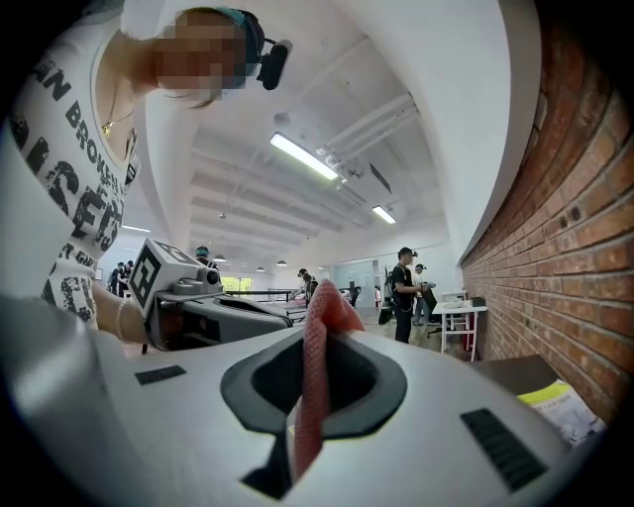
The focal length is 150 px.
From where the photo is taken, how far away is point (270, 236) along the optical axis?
5.690 meters

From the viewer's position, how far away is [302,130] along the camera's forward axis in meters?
1.888

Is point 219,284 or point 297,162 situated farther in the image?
point 297,162

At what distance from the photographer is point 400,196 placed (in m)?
3.505

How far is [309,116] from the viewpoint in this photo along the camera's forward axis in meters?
1.658

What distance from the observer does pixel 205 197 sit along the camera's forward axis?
3335mm

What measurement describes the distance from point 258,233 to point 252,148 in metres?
3.715

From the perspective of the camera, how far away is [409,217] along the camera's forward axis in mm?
4600

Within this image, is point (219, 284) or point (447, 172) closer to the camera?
point (219, 284)

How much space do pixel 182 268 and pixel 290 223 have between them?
5343 millimetres

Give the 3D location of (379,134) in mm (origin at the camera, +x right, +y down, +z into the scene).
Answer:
(749, -1468, 1491)

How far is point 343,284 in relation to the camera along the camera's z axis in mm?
5599

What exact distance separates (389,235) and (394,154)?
3415 millimetres

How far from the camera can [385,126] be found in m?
1.353

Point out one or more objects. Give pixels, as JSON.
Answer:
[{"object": "white desk", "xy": [461, 315]}]

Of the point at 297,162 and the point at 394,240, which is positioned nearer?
the point at 297,162

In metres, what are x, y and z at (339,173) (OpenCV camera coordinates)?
(0.325, -1.307, 2.308)

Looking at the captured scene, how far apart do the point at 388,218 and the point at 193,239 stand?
22.486ft
